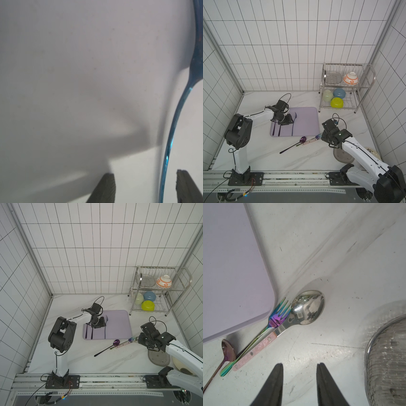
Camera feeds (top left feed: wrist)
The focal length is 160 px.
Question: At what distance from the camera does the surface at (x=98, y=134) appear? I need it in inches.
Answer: That's 3.5 in.

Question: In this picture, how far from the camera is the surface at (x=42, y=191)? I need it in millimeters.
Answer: Approximately 92 mm.

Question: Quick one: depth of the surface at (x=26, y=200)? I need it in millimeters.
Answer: The depth is 91 mm.

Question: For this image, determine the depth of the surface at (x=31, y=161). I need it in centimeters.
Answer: Estimated at 8.4 cm.

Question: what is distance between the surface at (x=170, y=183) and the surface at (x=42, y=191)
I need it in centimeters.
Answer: Around 8.9 cm.

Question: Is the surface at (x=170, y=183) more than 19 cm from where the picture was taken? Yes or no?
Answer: No.

